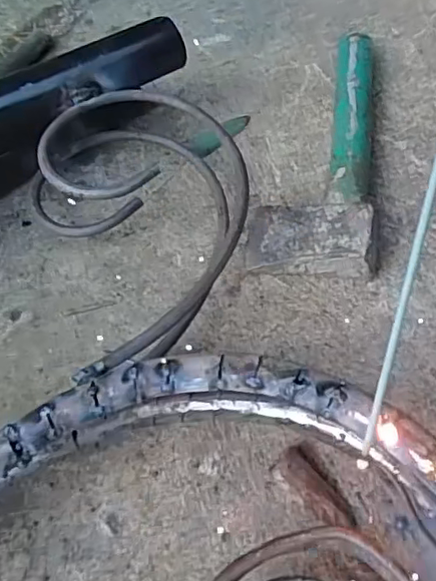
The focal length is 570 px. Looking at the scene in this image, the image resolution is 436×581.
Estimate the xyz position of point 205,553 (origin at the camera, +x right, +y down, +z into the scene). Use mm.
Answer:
(-6, 144, 334)

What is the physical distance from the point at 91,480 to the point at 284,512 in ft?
0.377

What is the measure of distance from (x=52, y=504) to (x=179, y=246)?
191mm

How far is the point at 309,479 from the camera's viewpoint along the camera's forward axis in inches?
13.30

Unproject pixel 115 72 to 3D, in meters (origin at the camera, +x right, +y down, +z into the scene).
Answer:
(-0.078, -0.166, 0.421)

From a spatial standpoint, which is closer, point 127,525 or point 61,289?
point 127,525

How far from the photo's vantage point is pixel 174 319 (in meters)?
0.331

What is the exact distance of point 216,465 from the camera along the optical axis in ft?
1.171

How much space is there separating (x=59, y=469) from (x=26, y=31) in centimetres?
44.6

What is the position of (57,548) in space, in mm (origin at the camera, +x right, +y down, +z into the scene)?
(-89, 142, 340)

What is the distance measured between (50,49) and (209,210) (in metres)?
0.251

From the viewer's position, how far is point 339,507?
13.28 inches

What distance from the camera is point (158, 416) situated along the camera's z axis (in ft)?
1.140

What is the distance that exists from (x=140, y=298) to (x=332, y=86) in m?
0.279

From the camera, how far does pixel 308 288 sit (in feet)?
1.360

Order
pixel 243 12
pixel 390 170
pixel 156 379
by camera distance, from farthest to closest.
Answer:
pixel 243 12 > pixel 390 170 > pixel 156 379

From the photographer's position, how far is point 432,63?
53.6cm

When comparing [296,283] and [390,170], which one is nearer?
[296,283]

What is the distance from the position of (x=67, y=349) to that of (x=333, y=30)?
41.9cm

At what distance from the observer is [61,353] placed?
39.9cm

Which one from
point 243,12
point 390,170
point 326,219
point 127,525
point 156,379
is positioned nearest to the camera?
point 156,379

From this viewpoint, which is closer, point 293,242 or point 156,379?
point 156,379

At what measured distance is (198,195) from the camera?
46.3cm
